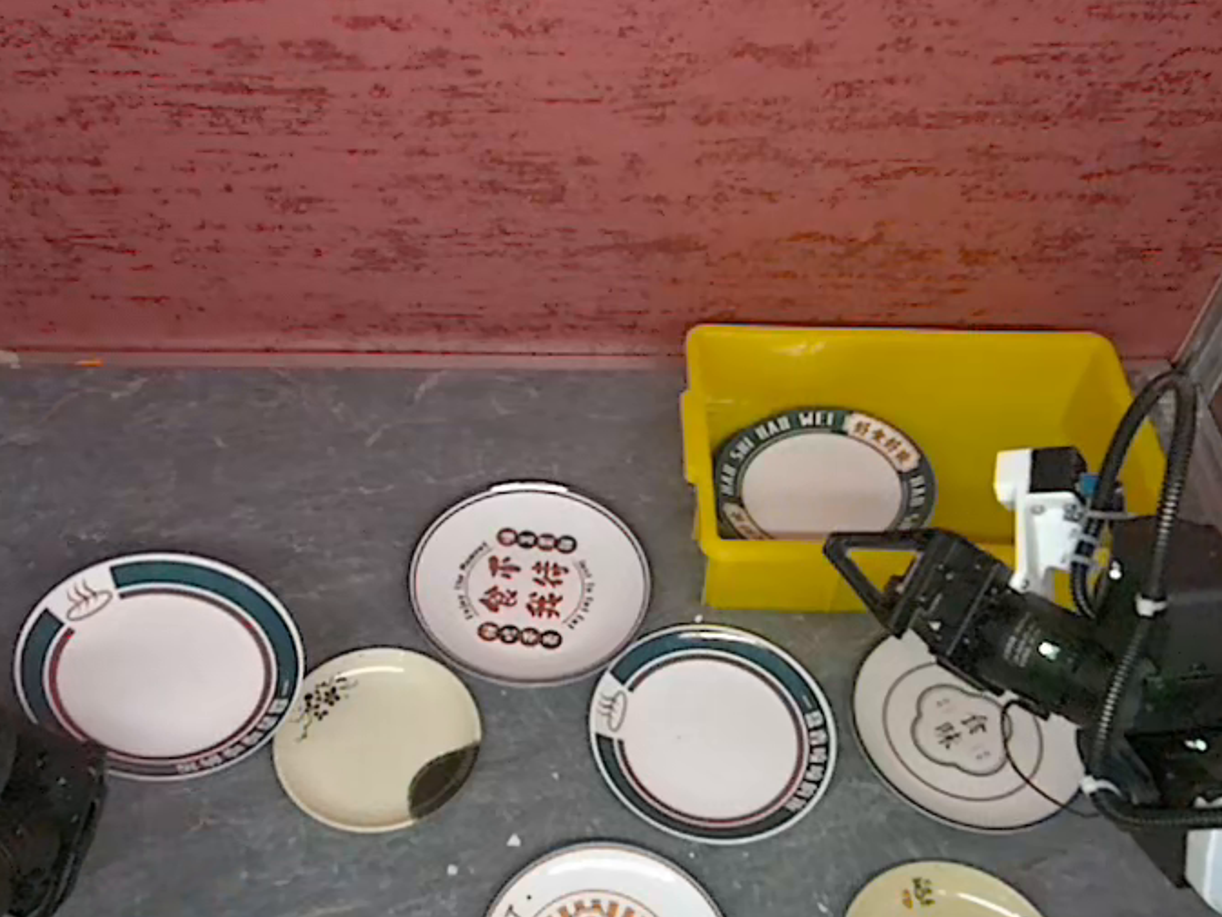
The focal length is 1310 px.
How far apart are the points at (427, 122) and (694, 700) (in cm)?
51.1
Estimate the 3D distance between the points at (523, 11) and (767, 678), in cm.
54.4
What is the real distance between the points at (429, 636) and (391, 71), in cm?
44.6
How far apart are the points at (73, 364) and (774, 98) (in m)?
0.69
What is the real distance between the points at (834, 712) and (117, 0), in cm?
76.6
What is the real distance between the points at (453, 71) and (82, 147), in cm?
32.2
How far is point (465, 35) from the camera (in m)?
1.01
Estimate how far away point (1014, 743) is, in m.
0.99
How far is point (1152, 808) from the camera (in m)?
0.64
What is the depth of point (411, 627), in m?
1.04
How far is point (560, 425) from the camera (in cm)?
120.9
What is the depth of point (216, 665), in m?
0.91
